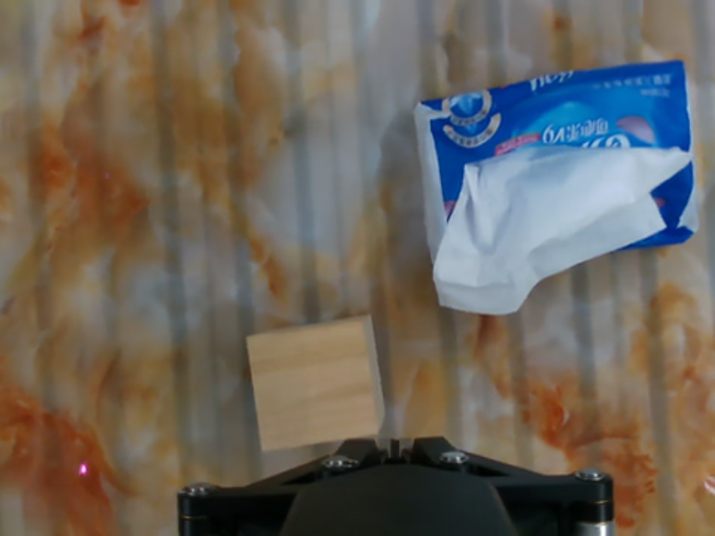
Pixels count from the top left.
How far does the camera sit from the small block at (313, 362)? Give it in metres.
Maybe 0.344 metres.
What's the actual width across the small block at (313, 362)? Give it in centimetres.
My estimate is 6.4 centimetres.
